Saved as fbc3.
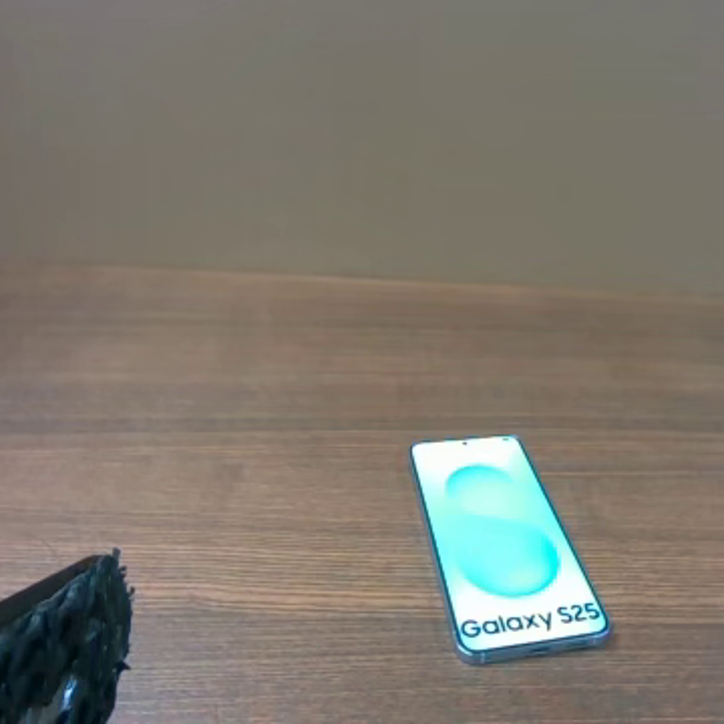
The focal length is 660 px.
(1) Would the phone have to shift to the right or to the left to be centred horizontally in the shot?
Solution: Left.
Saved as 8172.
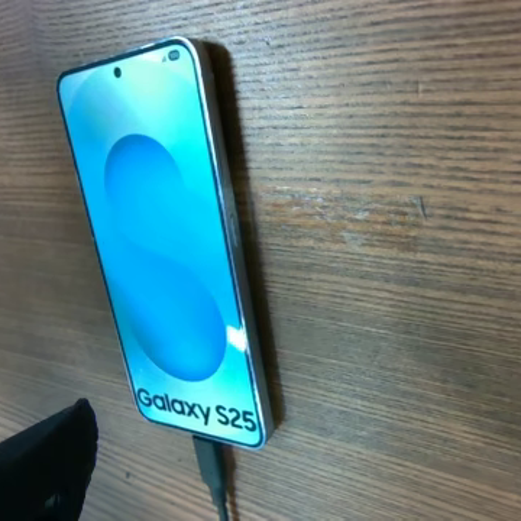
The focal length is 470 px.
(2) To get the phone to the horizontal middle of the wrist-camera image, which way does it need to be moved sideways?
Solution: Right.
